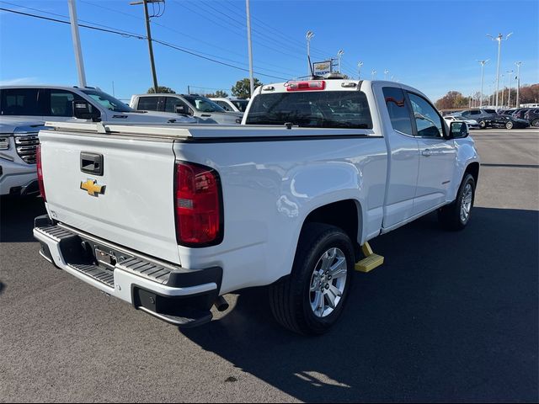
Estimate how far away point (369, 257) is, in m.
3.869
